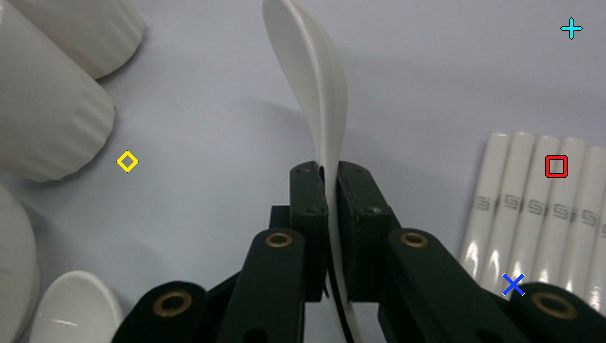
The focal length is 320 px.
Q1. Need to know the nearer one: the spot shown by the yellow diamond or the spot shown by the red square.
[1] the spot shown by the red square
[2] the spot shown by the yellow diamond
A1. 1

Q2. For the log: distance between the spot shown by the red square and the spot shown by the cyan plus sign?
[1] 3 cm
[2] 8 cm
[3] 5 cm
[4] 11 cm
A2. 2

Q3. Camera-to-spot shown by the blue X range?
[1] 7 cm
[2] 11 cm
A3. 2

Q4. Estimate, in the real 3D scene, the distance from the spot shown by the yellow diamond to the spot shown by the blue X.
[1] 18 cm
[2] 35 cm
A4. 1

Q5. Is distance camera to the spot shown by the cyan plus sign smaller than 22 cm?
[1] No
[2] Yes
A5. 2

